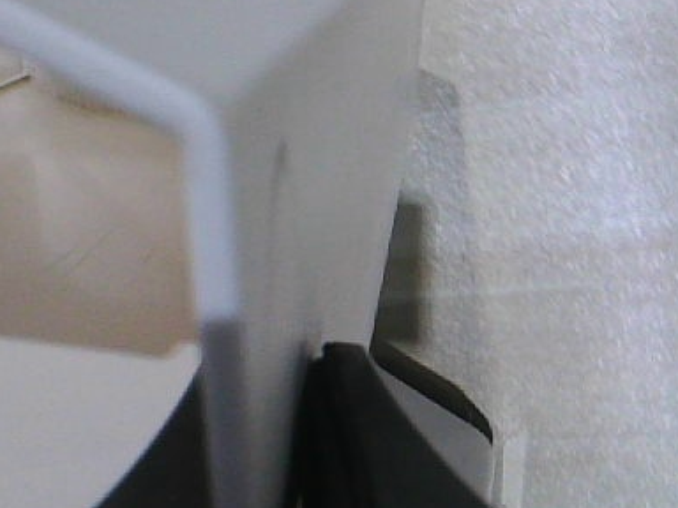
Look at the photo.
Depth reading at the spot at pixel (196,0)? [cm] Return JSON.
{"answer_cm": 8.9}
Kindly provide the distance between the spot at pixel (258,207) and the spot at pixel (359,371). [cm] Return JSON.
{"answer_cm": 2.9}
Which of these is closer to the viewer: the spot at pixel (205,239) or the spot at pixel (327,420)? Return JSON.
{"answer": "spot at pixel (205,239)"}
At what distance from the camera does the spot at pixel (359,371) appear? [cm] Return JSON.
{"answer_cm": 10.2}
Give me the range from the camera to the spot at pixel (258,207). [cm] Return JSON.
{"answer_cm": 8.1}
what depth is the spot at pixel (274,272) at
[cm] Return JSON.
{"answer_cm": 9.2}
